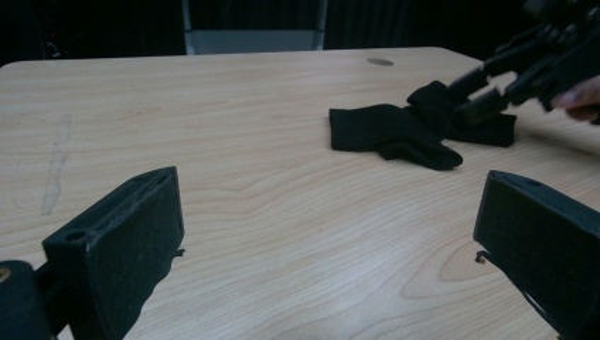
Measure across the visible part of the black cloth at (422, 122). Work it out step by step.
Real size ≈ 16.9 cm
Endpoints: (355, 109), (513, 141)
Size in the image = √((513 - 355)² + (141 - 109)²) = 161 px
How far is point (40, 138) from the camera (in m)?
0.26
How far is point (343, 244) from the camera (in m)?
0.19
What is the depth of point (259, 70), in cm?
46.6
